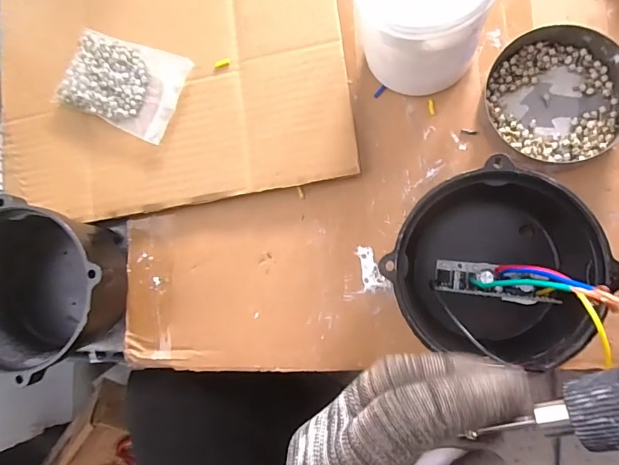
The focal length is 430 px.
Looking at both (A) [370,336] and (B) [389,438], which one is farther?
(A) [370,336]

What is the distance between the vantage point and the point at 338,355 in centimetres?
34.5

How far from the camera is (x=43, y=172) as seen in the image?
419 mm

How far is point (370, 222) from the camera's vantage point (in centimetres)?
35.5

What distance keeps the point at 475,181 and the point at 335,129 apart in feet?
0.441

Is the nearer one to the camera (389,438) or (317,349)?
(389,438)

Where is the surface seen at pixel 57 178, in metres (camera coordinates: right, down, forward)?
(-0.231, -0.050, 0.408)

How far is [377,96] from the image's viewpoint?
0.369 metres

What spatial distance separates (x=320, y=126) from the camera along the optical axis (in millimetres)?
362

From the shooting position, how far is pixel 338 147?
0.357m

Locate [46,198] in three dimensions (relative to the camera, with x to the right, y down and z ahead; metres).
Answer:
(-0.238, -0.030, 0.402)

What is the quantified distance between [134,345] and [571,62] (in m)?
0.434

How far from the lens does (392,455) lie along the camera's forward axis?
0.155 metres

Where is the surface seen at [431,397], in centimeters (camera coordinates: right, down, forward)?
(4.6, 6.2, 15.9)

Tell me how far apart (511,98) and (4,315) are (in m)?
0.478

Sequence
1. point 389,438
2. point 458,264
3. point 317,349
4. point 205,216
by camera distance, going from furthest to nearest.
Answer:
1. point 205,216
2. point 317,349
3. point 458,264
4. point 389,438

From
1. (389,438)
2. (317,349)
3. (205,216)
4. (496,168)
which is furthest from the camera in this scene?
(205,216)

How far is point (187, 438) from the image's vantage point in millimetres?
463

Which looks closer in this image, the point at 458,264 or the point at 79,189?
the point at 458,264

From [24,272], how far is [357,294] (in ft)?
1.113

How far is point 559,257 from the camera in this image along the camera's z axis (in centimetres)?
30.0

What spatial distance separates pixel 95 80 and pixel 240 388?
1.152 feet

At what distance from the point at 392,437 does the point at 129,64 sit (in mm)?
386
